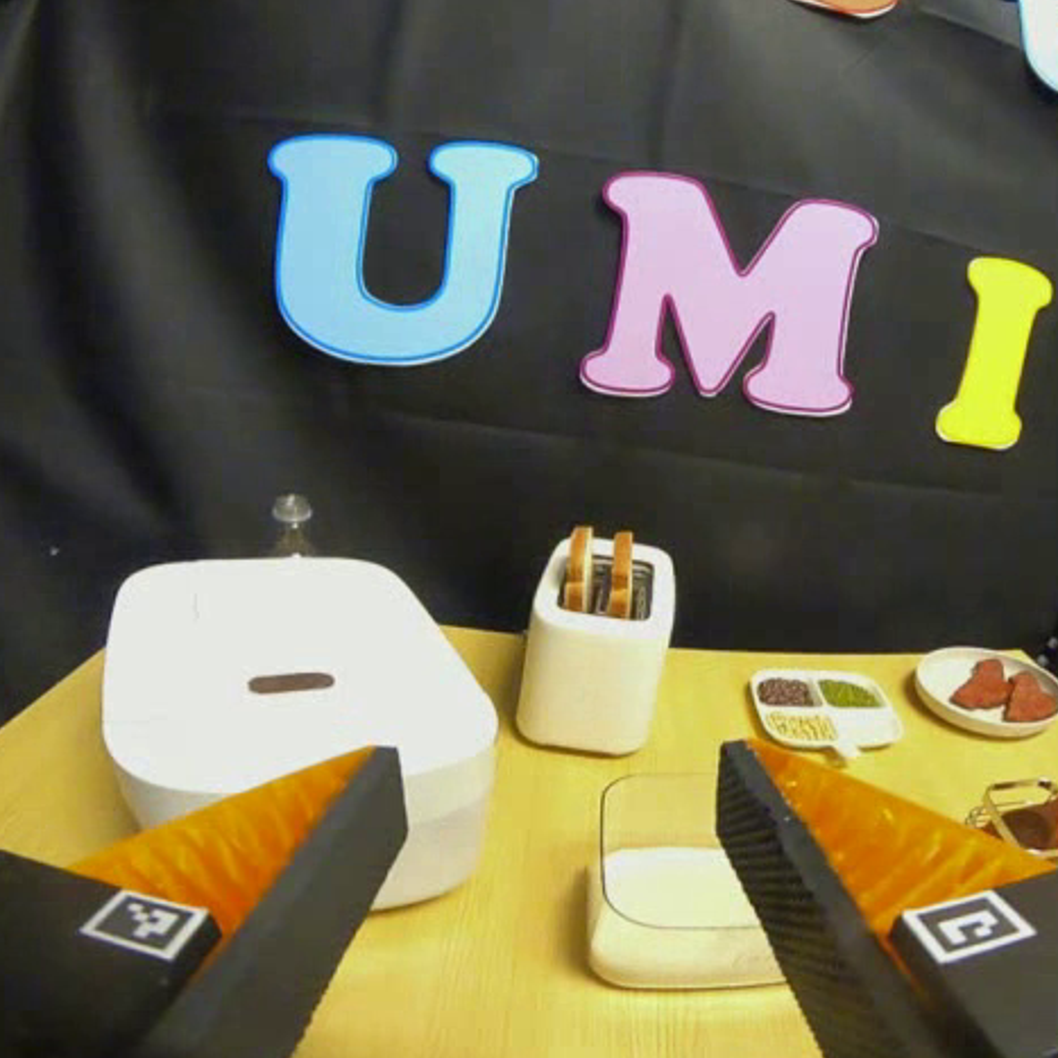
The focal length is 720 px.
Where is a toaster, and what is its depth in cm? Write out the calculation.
Pixel: (596, 651)
Edges: (527, 630), (668, 653)
Size in pixels = √((668 − 527)² + (653 − 630)²) = 143 px
Real size ≈ 12.2 cm
Depth = focal length × real size / size in pixels = 720 × 12.2 / 143 = 61.4 cm
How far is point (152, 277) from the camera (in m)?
0.768
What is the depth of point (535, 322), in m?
0.805
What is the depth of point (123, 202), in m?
0.745
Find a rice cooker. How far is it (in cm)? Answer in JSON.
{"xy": [279, 705], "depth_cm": 35.1}
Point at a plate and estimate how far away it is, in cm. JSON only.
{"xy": [993, 694], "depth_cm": 69.3}
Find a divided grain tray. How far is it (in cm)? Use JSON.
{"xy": [823, 705], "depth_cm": 67.7}
